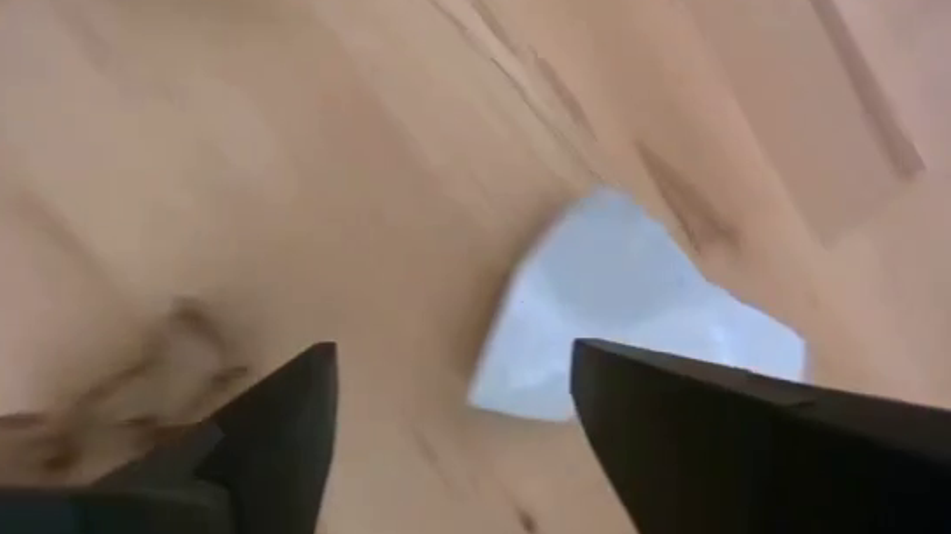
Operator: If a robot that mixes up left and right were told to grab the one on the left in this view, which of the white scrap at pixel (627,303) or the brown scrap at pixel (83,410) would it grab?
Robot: The white scrap.
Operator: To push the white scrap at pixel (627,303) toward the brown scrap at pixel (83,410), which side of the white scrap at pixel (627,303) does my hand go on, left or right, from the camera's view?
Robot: Right.
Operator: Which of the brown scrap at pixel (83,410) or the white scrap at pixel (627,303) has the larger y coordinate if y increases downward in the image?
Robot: The brown scrap.
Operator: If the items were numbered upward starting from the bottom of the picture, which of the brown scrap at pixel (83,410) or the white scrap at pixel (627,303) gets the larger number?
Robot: The white scrap.
